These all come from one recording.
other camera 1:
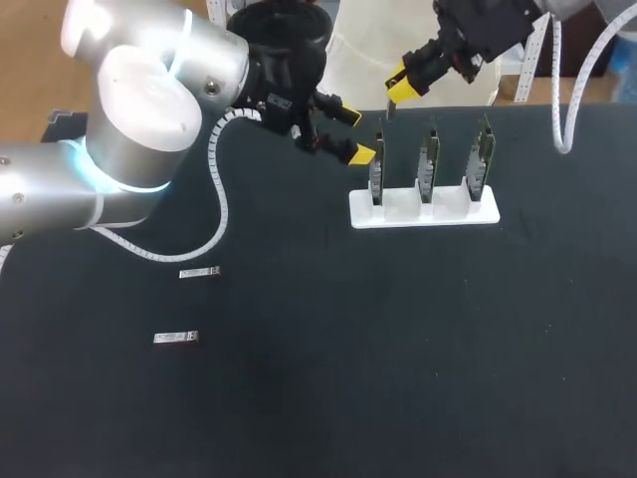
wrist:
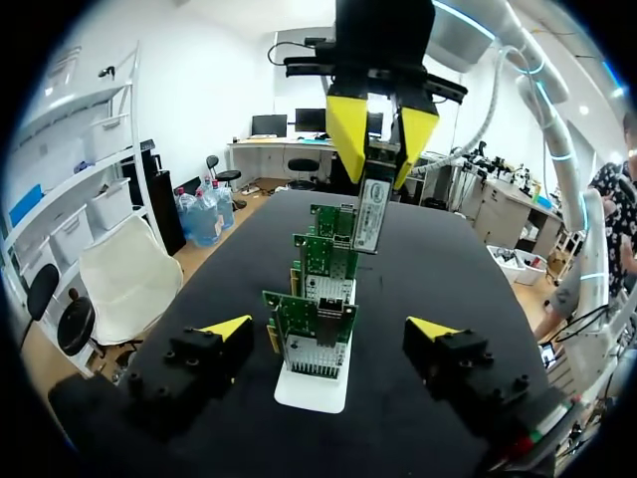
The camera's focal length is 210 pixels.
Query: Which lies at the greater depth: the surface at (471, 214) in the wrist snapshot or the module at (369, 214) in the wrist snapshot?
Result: surface at (471, 214) in the wrist snapshot
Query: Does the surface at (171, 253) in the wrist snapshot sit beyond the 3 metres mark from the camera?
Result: no
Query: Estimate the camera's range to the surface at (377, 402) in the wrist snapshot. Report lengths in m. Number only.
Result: 0.19
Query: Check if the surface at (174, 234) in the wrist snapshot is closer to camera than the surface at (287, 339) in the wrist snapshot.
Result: no
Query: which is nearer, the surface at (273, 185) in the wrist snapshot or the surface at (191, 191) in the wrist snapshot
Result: surface at (191, 191) in the wrist snapshot
